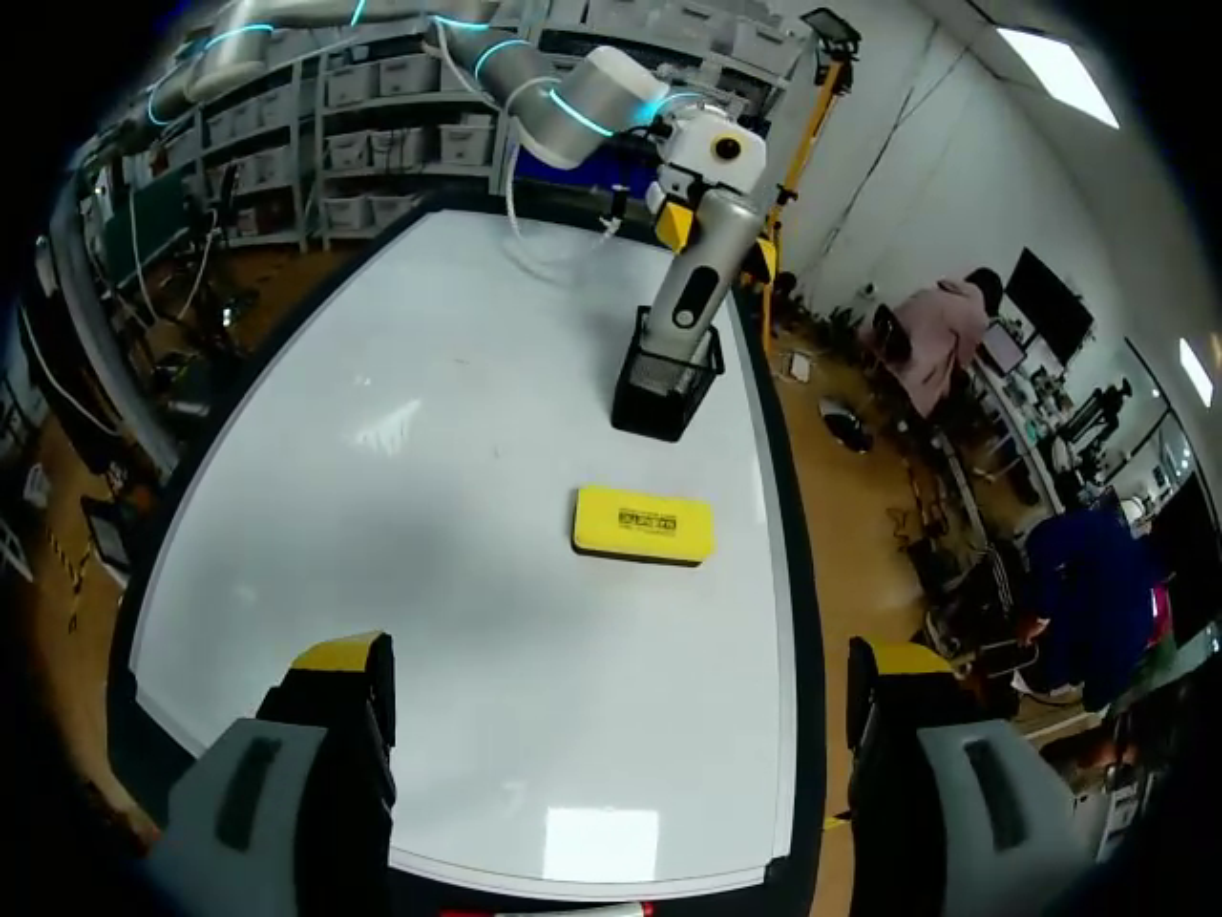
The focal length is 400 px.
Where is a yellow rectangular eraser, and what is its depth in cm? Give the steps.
Pixel: (617, 524)
Edges: (576, 517), (712, 537)
Apparent size = √((712 - 576)² + (537 - 517)²) = 137 px
True size ≈ 10.8 cm
Distance from the camera = focal length · true size / apparent size = 400 · 10.8 / 137 = 31.5 cm
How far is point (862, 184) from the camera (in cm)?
171.2
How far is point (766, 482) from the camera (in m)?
0.397
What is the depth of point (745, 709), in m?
0.257
